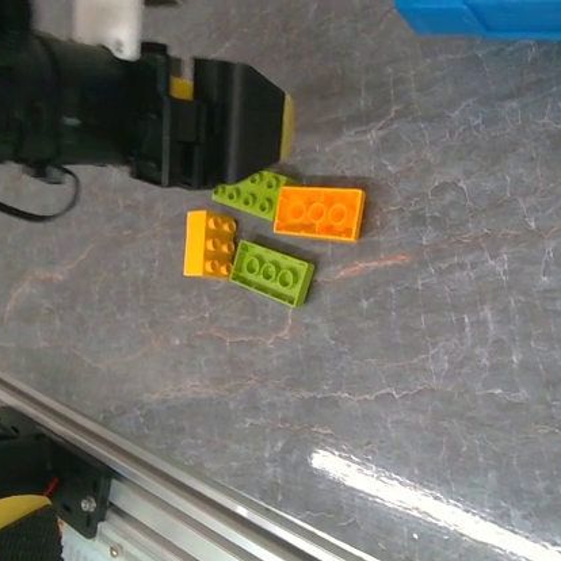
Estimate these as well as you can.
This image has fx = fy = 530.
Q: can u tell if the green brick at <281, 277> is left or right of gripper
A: left
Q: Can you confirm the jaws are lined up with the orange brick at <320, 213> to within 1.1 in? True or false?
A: True
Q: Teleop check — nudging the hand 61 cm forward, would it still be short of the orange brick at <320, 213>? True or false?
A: False
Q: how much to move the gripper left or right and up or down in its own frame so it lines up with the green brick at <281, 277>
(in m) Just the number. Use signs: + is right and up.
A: (-0.027, -0.063)
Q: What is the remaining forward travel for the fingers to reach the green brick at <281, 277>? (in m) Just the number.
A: 0.279
